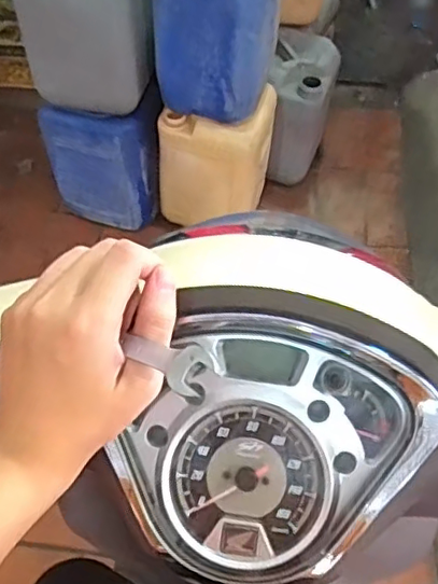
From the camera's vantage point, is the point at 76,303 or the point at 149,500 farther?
the point at 149,500

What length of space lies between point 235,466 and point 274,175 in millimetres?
1536

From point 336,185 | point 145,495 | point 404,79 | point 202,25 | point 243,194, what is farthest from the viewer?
point 404,79

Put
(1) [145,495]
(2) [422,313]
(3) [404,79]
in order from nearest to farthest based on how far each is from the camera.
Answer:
(1) [145,495]
(2) [422,313]
(3) [404,79]

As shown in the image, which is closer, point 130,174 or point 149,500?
point 149,500

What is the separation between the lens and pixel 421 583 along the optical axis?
126.6cm

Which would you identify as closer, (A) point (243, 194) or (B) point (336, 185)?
(A) point (243, 194)

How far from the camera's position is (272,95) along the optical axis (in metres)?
1.617

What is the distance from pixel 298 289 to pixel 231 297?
0.042m

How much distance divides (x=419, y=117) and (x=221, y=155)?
79.5cm

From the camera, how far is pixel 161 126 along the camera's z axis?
1.552 metres

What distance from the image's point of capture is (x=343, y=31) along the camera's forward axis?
2.532 m

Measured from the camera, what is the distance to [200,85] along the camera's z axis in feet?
4.594

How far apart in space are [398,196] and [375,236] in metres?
0.186

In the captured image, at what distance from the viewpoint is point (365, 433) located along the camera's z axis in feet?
1.203

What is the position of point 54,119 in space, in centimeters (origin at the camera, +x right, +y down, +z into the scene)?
(-40.6, -42.6, 154.8)

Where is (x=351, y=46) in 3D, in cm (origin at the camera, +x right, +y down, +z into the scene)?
(51.5, -95.3, 244.8)

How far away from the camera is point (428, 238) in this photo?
1.832m

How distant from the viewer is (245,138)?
1.507 m

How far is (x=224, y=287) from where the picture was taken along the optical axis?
1.153 ft

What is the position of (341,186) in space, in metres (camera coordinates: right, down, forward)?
(0.380, -0.326, 1.961)

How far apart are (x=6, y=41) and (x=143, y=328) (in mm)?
2400

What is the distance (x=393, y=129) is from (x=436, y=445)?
190.4 centimetres
